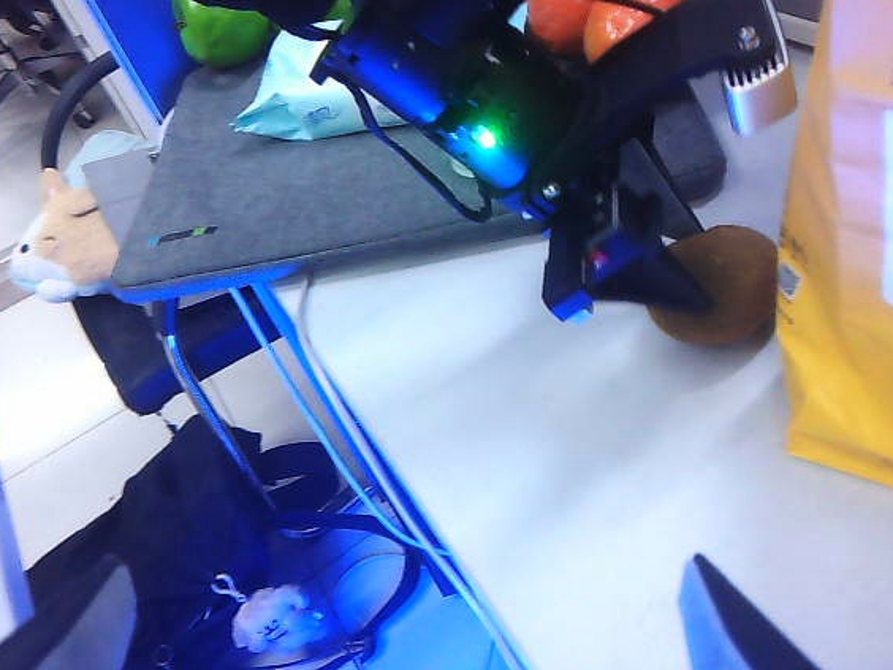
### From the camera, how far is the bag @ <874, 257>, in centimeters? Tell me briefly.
22.4 cm from the camera.

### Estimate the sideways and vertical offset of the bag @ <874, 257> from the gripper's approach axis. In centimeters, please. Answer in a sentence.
It's 13.0 cm right and 2.8 cm down in the gripper's frame.

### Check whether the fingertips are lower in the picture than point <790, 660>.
No.

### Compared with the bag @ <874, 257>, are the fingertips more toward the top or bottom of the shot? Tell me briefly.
The fingertips are nearer the bottom of the shot than the bag @ <874, 257>.

